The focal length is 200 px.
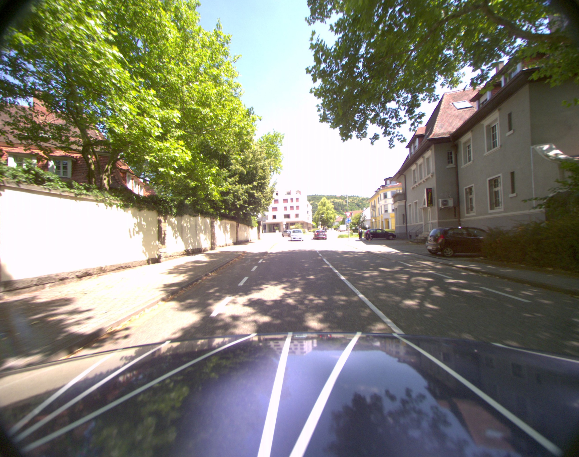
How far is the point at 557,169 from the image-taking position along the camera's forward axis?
873 cm

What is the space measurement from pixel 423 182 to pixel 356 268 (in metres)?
15.3

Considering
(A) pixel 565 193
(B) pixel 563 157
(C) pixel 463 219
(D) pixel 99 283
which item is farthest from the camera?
(C) pixel 463 219

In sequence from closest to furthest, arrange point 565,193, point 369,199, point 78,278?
point 78,278, point 565,193, point 369,199

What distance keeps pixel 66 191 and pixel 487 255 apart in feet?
48.0

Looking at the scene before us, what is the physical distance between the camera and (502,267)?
7.23 metres

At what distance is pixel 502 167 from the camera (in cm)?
1167

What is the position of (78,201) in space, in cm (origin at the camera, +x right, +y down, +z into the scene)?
(-632, -86, 606)

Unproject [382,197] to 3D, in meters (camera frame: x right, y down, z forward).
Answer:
(22.98, -8.47, 51.13)

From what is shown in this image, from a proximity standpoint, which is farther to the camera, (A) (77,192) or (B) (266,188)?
(B) (266,188)

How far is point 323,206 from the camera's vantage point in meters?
75.4

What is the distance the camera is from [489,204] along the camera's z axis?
42.2ft

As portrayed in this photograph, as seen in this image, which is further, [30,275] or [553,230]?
[553,230]

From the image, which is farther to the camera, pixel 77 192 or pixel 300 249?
pixel 300 249

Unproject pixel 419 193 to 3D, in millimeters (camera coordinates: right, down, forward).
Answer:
(12796, -3700, 20145)

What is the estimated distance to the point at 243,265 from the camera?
958 cm

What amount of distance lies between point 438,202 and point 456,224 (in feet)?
7.12

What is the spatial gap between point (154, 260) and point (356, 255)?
1077 cm

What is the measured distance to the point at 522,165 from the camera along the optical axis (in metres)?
10.4

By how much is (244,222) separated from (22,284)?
17599 millimetres

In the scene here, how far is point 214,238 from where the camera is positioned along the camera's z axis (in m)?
15.2

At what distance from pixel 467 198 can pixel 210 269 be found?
18.3 meters

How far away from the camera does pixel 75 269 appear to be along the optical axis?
19.7ft
